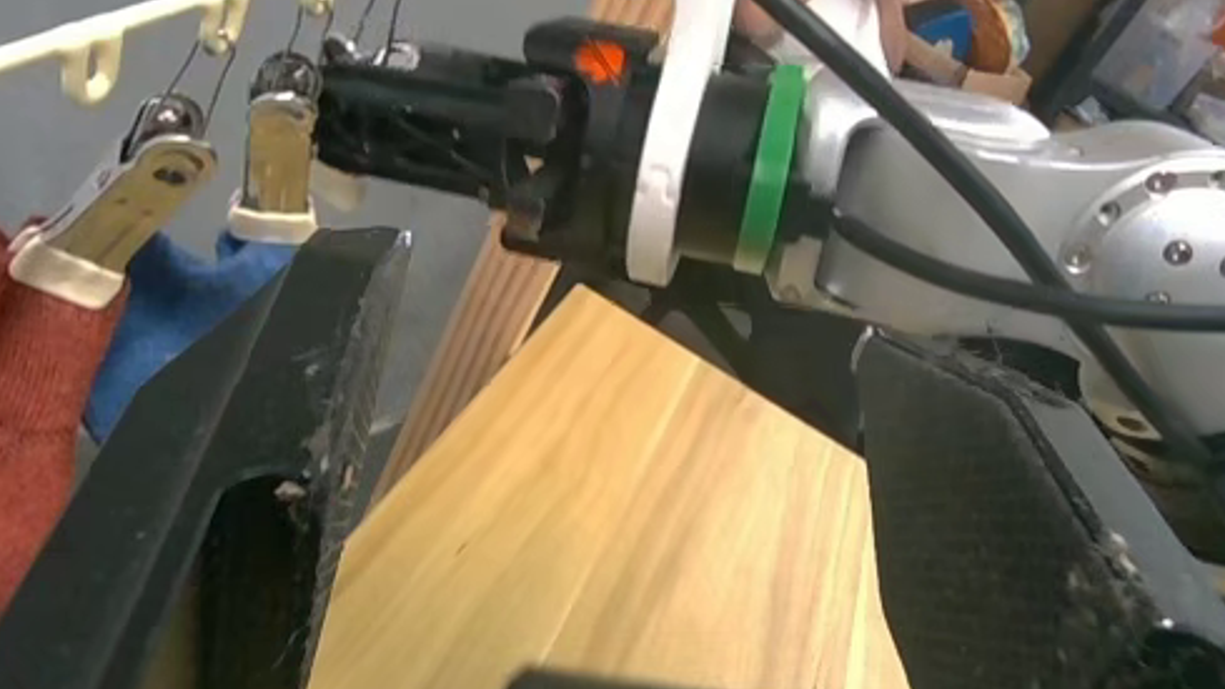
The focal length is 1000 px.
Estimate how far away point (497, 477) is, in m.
0.546
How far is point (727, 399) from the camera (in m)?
0.652
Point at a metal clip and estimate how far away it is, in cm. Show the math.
Location: (274, 214)
Opposite edges: (271, 242), (278, 54)
Size in pixels = √((278 − 271)² + (242 − 54)²) = 188 px
Real size ≈ 4.2 cm
Depth = focal length × real size ÷ size in pixels = 1000 × 4.2 ÷ 188 = 22.3 cm
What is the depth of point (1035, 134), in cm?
23.1
